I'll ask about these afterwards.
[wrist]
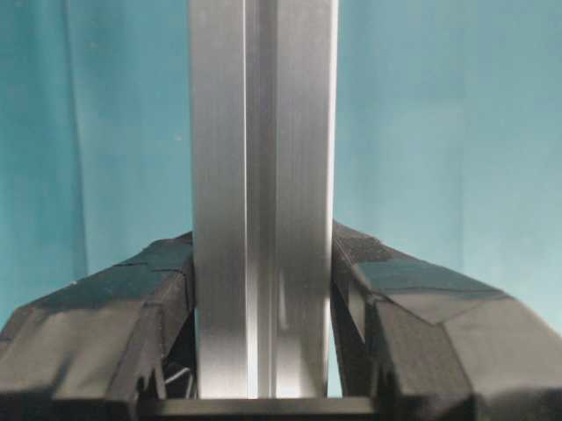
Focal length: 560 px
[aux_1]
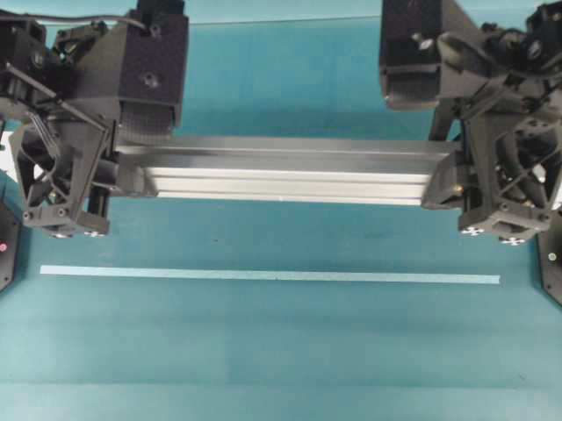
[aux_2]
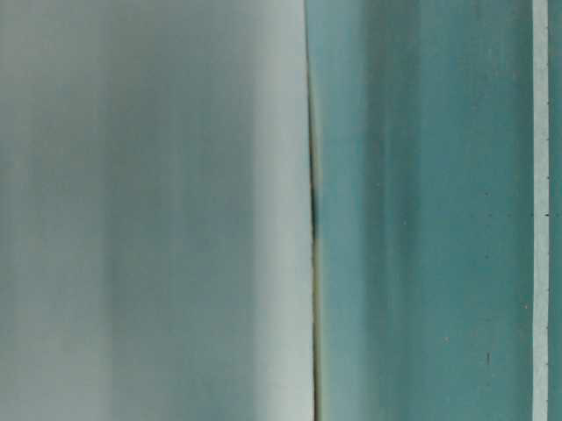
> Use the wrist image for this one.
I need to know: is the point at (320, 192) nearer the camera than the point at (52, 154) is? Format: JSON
{"result": true}
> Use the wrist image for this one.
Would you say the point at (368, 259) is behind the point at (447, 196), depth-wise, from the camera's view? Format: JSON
{"result": false}
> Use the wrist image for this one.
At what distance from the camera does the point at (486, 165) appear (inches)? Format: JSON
{"result_in": 16.6}
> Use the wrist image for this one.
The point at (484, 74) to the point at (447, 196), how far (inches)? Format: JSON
{"result_in": 3.7}
